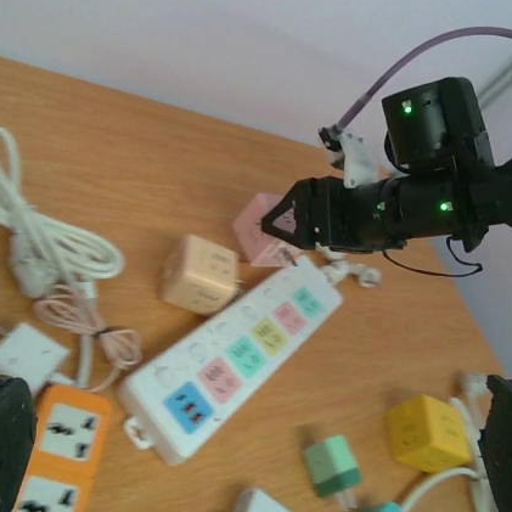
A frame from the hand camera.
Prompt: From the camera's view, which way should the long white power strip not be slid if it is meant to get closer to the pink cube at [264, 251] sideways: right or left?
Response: Left

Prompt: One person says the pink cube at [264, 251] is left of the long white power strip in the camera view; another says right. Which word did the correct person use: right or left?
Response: Right

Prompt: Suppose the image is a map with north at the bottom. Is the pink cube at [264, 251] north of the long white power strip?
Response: No

